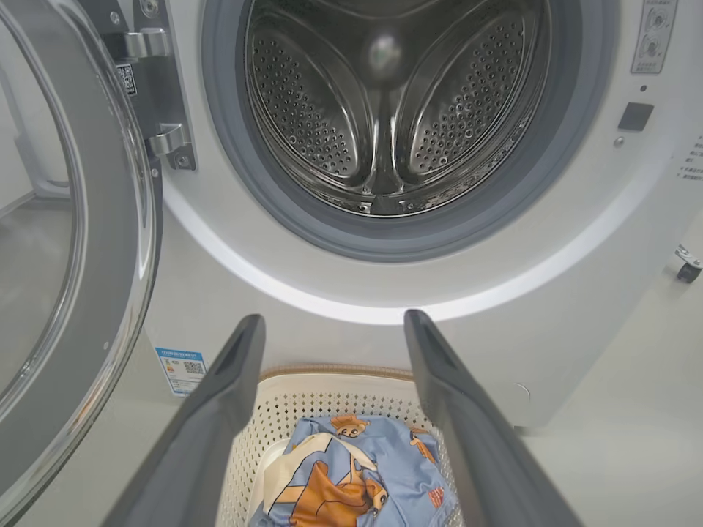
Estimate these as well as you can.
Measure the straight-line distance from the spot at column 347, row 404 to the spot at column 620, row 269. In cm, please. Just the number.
35.6

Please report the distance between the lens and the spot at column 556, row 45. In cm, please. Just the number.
29.6

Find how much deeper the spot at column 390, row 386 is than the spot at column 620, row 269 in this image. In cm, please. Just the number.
9.0

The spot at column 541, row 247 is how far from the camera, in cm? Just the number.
38.8

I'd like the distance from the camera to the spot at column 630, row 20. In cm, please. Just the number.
27.5

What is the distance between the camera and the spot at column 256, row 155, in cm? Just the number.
33.8

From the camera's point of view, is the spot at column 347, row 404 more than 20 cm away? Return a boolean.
true

